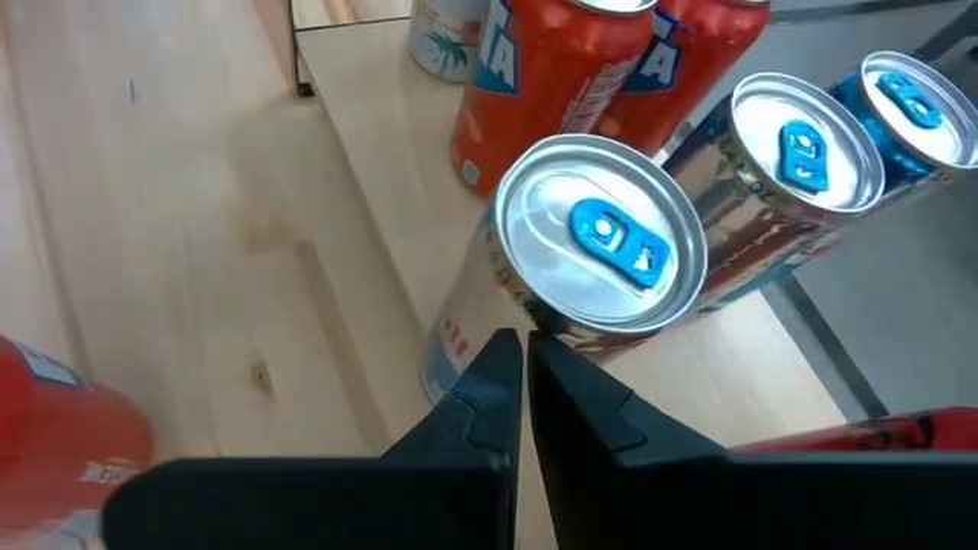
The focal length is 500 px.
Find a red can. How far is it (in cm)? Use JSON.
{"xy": [561, 46], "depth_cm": 17.8}
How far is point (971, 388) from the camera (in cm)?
147.7
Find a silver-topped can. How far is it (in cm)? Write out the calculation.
Position in the image: (914, 112)
Opposite edges: (879, 52), (945, 183)
Size in the image = sqrt((945 - 879)**2 + (183 - 52)**2) = 147 px
Physical size ~ 5.3 cm
Distance = focal length * physical size / size in the image = 500 * 5.3 / 147 = 18.0 cm
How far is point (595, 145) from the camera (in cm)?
11.9
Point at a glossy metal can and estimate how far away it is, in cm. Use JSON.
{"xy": [582, 269], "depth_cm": 10.7}
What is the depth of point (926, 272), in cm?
164.9
